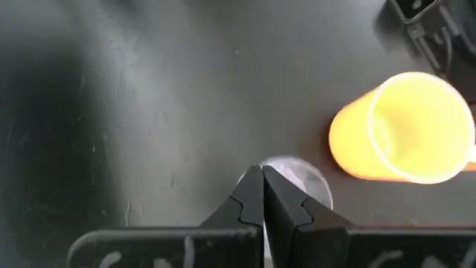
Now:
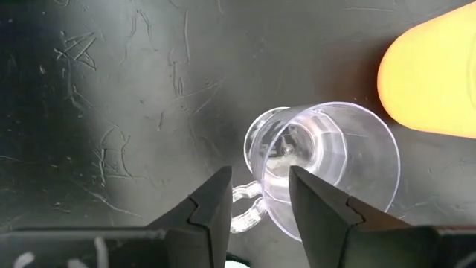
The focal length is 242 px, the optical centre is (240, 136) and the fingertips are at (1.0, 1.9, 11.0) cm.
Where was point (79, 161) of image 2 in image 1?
[111, 213]
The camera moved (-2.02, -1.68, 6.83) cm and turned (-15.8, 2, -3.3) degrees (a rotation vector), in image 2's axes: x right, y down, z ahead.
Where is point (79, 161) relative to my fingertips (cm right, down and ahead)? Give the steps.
Match in image 1: (111, 213)
Lens distortion: small
Without the rotation = (111, 213) rotated by (15.8, -2, 3.3) degrees = (104, 137)
Shift in x = 104 − 79 = 25 px
Pixels from centre = 104 − 240 = -136 px
Depth = (focal length × move right − pixels from centre × move ahead) ÷ shift = (242 × (-2.02) − (-136) × 6.83) ÷ 25 = (-488.84 − (-928.88)) ÷ 25 = 440.04 ÷ 25 = 17.6 cm
Right of the camera = (x − centre x) × depth ÷ focal length = (79 − 240) × 17.6 ÷ 242 = -11.7 cm
Down from the camera = (y − centre y) × depth ÷ focal length = (161 − 136) × 17.6 ÷ 242 = 1.8 cm
Offset = (right, down, depth) − fingertips = (-11.7, 1.8, 17.6) − (1.0, 1.9, 11.0) = (-12.7, -0.1, 6.6) cm
Between the fingers? no
